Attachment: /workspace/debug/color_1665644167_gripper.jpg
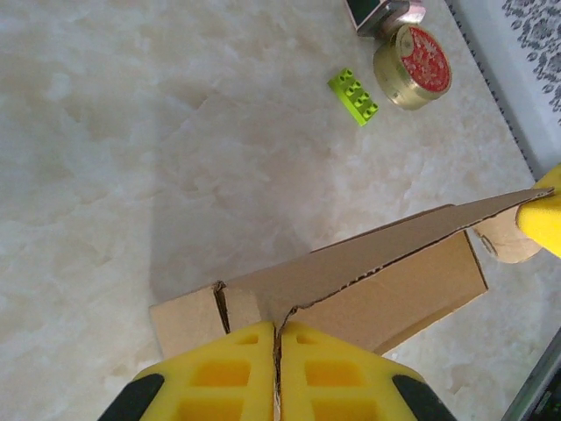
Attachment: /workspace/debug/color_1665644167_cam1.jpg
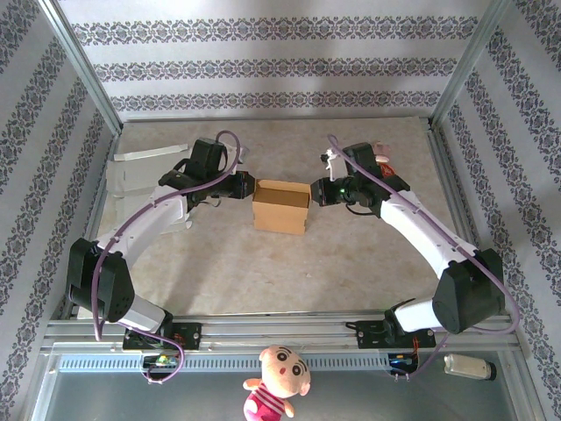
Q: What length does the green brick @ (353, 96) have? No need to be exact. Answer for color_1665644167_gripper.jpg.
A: Roughly 6 cm.
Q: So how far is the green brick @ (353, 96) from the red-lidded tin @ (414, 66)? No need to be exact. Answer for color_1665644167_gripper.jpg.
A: Straight line: 9 cm.
